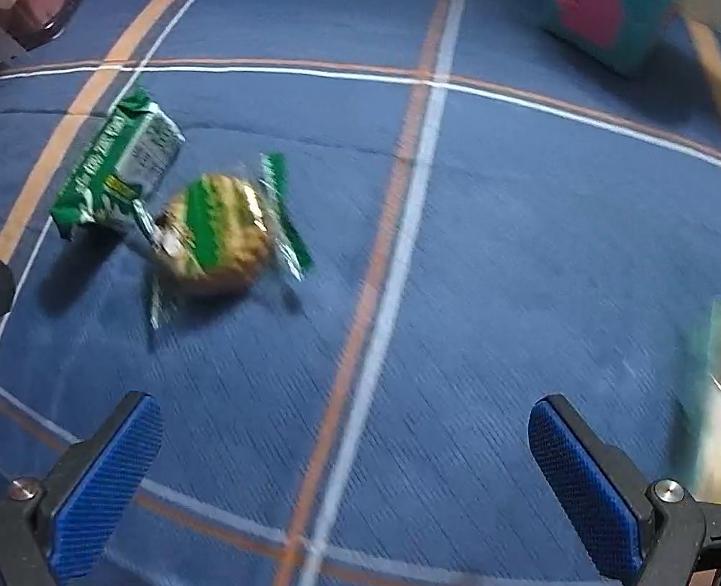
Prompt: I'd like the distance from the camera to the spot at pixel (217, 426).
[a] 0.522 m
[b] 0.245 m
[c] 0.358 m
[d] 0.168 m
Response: [d] 0.168 m

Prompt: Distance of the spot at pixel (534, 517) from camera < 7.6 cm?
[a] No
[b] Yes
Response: [a] No

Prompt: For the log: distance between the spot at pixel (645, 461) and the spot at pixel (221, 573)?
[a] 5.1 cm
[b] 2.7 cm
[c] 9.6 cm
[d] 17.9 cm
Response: [d] 17.9 cm

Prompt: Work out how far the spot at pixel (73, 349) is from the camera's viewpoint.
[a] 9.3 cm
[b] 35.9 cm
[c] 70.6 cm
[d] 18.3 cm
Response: [d] 18.3 cm

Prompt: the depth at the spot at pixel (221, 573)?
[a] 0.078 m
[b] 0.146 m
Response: [b] 0.146 m

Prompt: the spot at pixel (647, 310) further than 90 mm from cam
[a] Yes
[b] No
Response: [a] Yes

